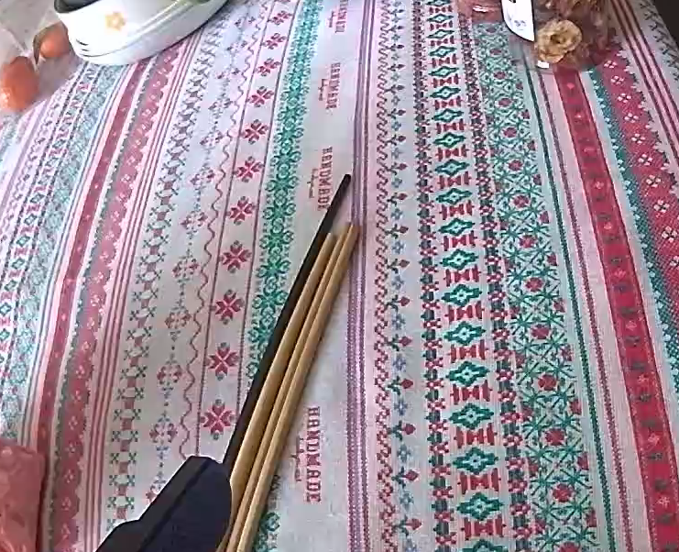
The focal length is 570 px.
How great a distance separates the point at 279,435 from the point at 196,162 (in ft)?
0.595

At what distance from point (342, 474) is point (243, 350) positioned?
0.078 meters

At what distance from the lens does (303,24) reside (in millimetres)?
370

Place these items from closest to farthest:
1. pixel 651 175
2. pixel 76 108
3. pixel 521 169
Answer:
pixel 651 175 → pixel 521 169 → pixel 76 108

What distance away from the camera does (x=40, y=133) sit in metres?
0.432

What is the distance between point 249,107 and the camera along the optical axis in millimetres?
343

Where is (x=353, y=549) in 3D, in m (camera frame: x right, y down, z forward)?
(0.001, 0.105, 0.201)

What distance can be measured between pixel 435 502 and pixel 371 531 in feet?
0.092

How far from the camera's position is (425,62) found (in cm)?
31.2

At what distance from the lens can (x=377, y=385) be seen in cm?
22.9

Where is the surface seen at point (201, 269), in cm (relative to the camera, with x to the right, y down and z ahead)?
(-7.4, -0.4, 29.6)

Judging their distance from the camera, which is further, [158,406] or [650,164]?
[158,406]

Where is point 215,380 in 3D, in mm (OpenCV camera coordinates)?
(-59, 48, 260)

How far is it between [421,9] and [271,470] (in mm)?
288

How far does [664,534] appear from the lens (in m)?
0.158

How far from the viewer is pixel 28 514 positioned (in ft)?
0.835

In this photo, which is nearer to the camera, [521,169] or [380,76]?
[521,169]

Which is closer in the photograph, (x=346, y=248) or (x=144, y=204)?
(x=346, y=248)

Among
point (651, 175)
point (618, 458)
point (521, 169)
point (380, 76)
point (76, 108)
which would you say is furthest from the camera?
point (76, 108)

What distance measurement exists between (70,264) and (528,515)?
0.304 m

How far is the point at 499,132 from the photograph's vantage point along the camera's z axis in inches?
10.69

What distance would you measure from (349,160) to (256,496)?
173 mm

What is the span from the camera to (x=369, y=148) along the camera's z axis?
0.294 metres
